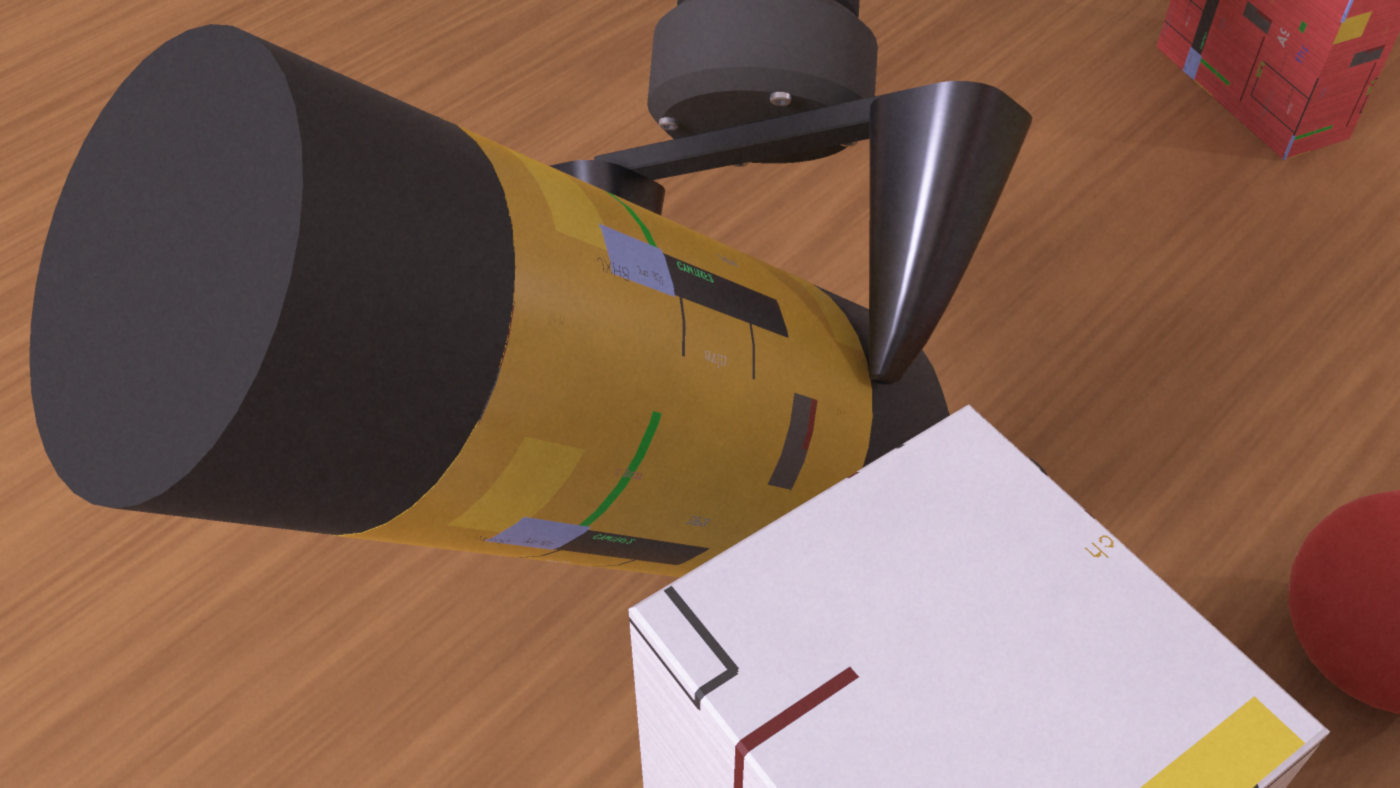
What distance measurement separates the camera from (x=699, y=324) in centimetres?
24.7

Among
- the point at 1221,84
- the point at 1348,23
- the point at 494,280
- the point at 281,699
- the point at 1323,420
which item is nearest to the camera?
the point at 494,280

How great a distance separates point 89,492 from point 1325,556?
13.23 inches

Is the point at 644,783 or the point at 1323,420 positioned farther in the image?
the point at 1323,420

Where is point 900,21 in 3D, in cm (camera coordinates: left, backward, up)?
(-9.8, -64.6, 18.3)

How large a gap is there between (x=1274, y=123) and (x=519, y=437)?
1.544 ft

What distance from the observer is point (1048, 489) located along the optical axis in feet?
0.72

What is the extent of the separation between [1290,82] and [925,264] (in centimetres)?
35.6

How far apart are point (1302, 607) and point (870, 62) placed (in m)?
0.21

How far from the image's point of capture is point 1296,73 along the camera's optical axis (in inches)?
21.79

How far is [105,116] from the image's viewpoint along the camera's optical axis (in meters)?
0.22

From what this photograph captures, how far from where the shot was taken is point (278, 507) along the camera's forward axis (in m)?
0.20

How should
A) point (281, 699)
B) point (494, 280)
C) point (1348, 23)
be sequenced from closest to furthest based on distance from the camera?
point (494, 280) < point (281, 699) < point (1348, 23)

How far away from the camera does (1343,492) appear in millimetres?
460

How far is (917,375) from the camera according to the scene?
1.039ft

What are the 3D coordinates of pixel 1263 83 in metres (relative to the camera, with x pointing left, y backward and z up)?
(-0.245, -0.573, 0.135)

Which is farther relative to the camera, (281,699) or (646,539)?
(281,699)

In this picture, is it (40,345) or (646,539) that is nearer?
(40,345)

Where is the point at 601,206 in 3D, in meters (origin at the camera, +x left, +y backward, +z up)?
(0.018, -0.241, 0.034)

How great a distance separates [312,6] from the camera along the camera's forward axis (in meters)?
0.66

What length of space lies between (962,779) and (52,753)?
1.050 feet

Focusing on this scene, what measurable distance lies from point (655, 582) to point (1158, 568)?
0.17m

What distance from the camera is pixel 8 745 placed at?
0.40 m
